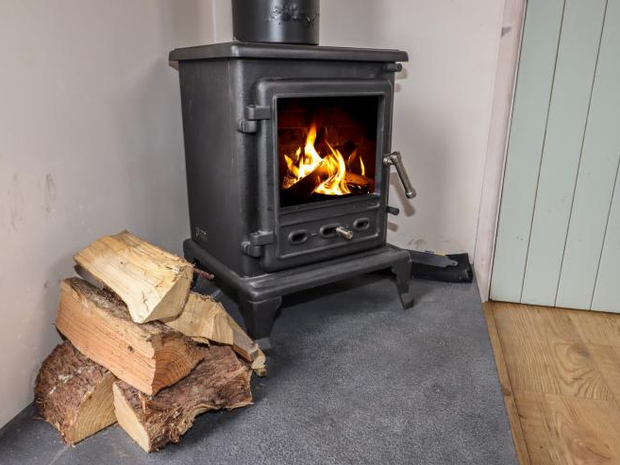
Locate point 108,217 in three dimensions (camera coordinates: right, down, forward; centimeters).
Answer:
(-56, -4, 142)

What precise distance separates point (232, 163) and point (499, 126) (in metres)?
1.04

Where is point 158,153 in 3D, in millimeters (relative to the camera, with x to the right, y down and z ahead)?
(-482, -252, 1621)

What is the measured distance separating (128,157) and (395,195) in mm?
1038

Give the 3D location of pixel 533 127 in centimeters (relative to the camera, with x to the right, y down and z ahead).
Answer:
(81, -38, 186)

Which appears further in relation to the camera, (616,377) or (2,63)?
(616,377)

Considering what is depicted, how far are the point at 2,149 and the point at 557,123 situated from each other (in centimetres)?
173

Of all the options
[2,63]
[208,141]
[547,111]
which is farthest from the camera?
[547,111]

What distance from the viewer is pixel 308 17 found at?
4.67 ft

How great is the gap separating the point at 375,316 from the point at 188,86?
90 cm

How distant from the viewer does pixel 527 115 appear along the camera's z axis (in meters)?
1.85

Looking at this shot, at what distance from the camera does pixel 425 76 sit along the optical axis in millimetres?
1879

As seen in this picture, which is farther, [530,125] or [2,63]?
[530,125]

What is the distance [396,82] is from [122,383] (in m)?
1.42

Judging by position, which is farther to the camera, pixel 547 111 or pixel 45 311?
pixel 547 111

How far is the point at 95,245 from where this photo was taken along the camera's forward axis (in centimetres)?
126

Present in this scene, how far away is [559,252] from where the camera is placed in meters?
2.00

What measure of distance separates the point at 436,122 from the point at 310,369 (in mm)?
1068

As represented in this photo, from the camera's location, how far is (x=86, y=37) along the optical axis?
128 cm

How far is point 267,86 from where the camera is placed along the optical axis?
4.11 feet

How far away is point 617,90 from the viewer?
5.83ft

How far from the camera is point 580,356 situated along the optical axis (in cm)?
176

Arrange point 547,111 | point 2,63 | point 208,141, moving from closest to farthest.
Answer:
point 2,63 → point 208,141 → point 547,111
